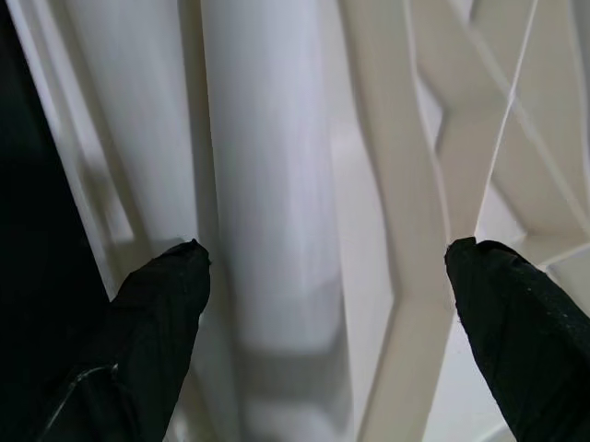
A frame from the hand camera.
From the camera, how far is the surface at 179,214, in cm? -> 10.6 centimeters
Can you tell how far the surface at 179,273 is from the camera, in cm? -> 8.4 centimeters
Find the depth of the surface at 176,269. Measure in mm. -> 85 millimeters
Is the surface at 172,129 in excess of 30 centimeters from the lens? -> No
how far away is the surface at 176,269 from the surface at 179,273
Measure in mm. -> 2 millimeters
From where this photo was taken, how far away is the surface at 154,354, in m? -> 0.070 meters
